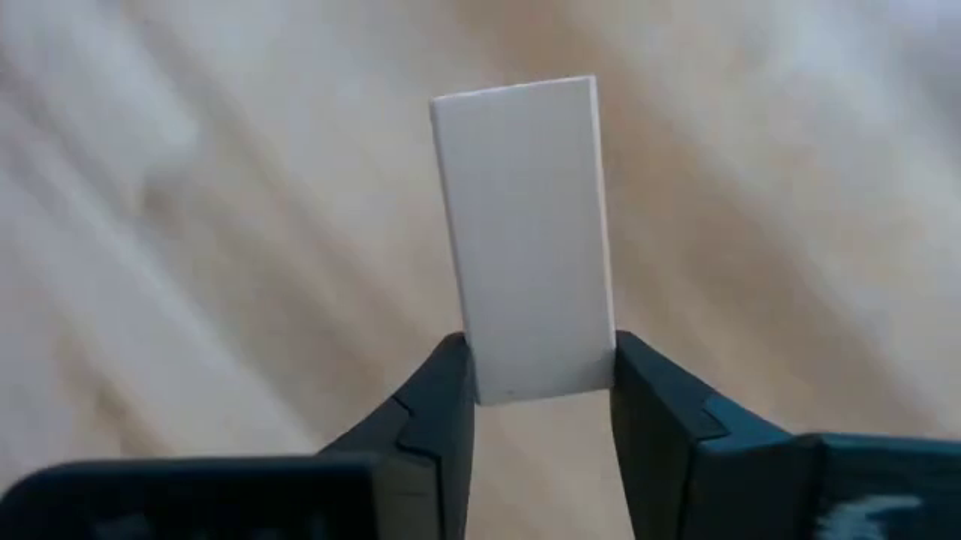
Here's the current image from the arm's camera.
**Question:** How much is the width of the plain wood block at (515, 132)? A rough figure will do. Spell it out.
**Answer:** Thirty millimetres

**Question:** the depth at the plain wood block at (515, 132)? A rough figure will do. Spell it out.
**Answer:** Ninety-one millimetres

